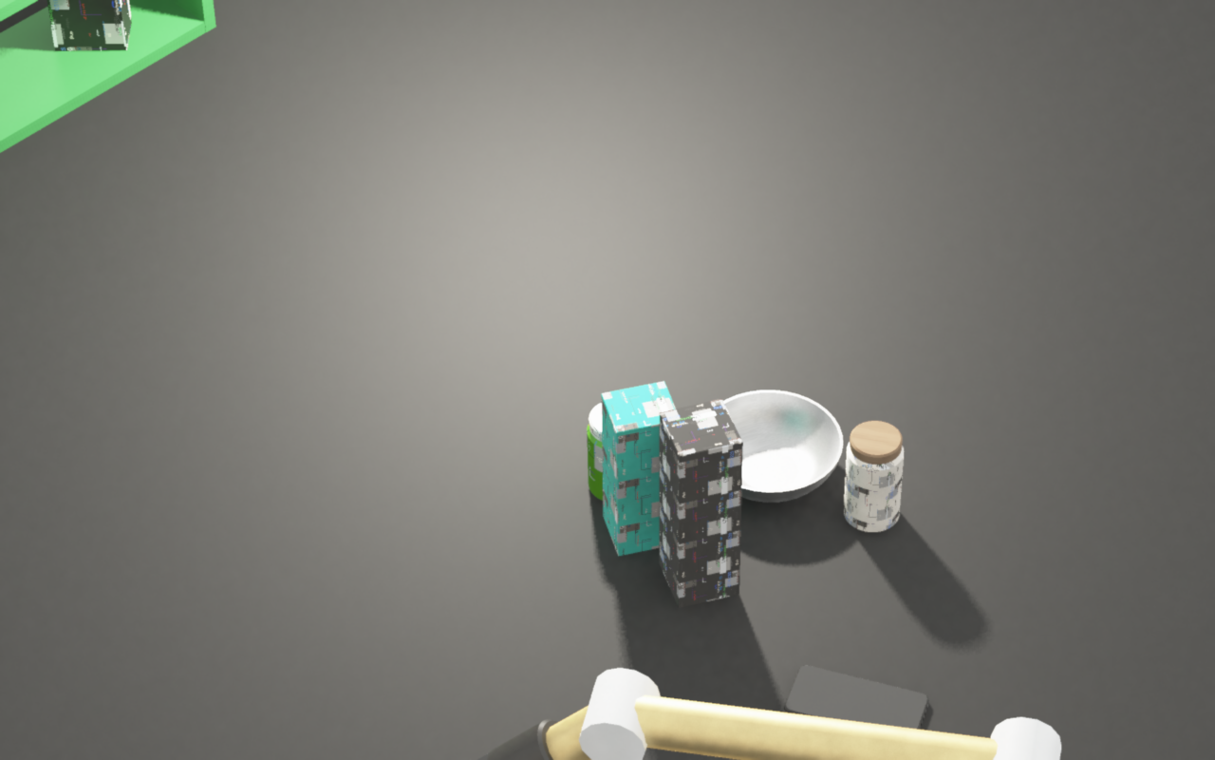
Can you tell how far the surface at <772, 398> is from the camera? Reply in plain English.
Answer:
Roughly 369 cm from the viewpoint.
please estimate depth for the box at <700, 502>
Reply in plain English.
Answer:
341 cm from the camera.
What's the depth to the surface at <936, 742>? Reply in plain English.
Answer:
About 284 cm.
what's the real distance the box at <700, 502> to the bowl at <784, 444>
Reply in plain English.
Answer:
Approximately 30 cm.
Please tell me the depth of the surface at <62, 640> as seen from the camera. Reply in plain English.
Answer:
Close to 349 cm.
